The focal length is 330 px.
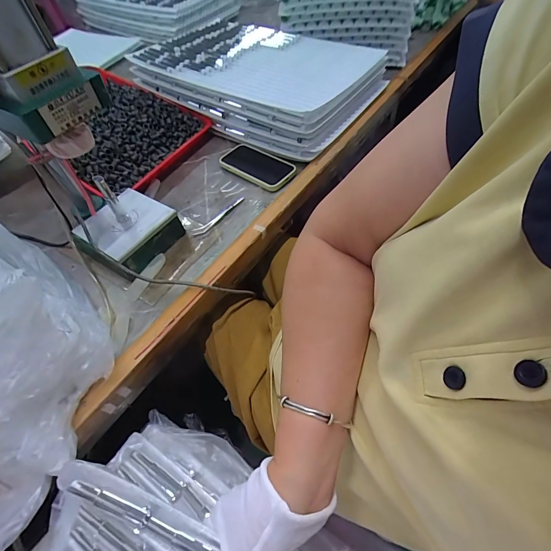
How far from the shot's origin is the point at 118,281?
0.514 meters

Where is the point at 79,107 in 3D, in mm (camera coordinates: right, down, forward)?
(-214, -182, 357)

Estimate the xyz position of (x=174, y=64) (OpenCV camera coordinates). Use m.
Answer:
(-0.210, -0.441, 0.684)

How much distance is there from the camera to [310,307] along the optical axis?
27.3cm

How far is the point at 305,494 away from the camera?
241 millimetres

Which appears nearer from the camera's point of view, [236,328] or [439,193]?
[439,193]

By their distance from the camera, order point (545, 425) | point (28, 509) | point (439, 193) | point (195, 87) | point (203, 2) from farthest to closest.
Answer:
point (203, 2) → point (195, 87) → point (28, 509) → point (439, 193) → point (545, 425)

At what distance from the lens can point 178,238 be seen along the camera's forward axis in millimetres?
553

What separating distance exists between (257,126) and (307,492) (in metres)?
0.606

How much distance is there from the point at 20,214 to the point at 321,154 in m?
0.593

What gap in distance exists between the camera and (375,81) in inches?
28.15

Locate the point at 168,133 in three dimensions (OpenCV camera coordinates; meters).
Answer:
(-0.228, -0.302, 0.698)

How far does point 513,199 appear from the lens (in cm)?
15.4

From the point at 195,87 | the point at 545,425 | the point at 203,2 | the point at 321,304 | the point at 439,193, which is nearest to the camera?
the point at 545,425

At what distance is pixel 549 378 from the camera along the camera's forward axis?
14.3cm

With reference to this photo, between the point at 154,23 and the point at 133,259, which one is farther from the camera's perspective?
the point at 154,23

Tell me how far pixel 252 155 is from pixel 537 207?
612 millimetres

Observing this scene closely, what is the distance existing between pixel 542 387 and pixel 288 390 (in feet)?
0.557

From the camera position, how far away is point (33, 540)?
36.7 centimetres

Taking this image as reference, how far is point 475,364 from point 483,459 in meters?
0.045

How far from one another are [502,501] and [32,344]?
0.376 meters

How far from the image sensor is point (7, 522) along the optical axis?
0.986 feet
